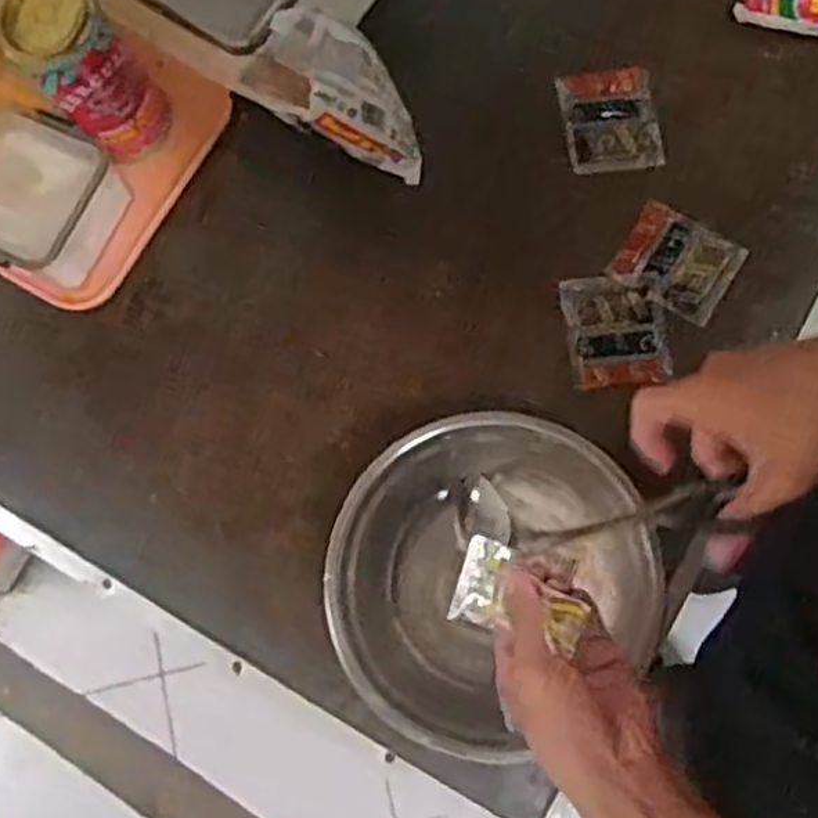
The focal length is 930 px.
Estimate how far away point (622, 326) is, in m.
0.69
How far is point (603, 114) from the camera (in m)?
0.73
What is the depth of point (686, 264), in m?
0.70
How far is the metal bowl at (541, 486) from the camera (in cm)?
62.3
